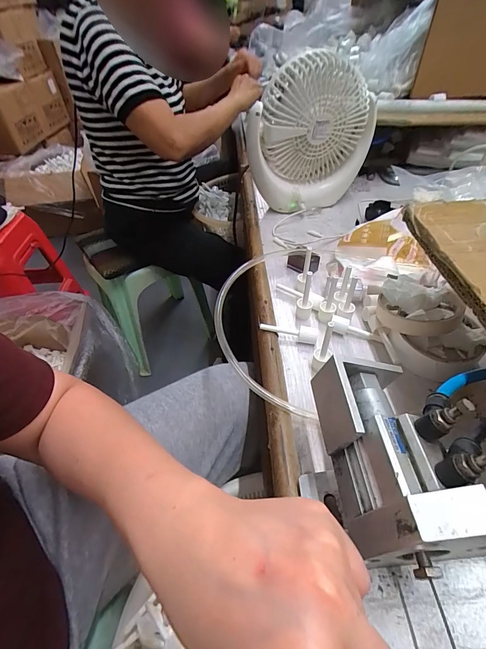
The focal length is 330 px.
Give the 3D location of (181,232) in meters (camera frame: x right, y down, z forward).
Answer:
(-0.165, -0.247, 0.875)

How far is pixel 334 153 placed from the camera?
540 mm

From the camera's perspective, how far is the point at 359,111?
49.2 cm

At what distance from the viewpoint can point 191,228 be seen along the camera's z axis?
87.0 cm

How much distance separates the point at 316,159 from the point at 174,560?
0.568 metres

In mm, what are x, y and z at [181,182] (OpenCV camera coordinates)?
(-157, -365, 835)

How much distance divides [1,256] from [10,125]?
143.8 cm

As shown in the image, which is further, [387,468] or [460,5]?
[460,5]

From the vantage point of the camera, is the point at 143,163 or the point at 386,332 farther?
the point at 143,163

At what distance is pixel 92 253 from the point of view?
3.098 feet

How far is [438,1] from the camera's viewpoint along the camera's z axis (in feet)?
1.702

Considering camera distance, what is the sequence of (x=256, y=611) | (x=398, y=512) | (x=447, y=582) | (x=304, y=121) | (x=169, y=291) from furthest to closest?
(x=169, y=291) > (x=304, y=121) > (x=447, y=582) > (x=398, y=512) > (x=256, y=611)

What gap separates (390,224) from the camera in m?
0.434

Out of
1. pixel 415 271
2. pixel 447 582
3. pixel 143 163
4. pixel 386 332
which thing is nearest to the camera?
pixel 447 582

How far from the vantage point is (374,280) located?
40.5 centimetres

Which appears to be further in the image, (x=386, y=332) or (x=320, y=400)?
(x=386, y=332)

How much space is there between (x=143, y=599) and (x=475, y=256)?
1.483ft

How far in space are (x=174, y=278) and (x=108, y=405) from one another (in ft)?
3.899

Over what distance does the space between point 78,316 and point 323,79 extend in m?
0.740

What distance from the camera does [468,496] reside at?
15.6cm

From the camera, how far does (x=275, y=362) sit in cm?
34.3

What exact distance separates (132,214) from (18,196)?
1.242m

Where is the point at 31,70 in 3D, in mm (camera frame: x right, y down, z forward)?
(-1335, -1602, 2056)
